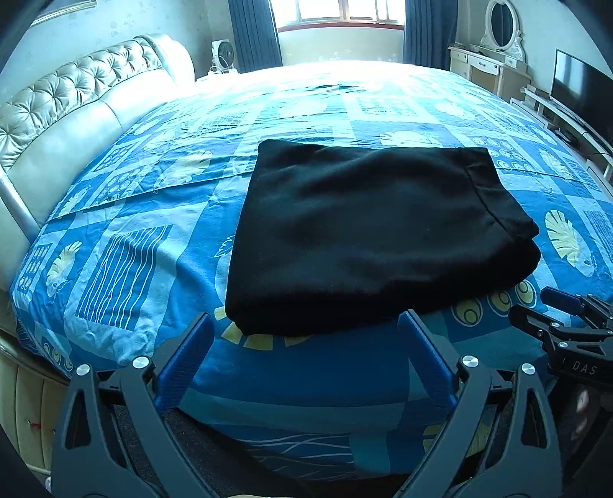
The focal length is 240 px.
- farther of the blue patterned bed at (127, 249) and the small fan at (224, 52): The small fan
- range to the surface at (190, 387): 0.154 m
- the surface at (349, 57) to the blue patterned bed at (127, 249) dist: 3.150 m
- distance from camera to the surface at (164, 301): 0.211 m
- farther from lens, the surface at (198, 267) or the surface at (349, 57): The surface at (349, 57)
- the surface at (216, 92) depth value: 0.889 m
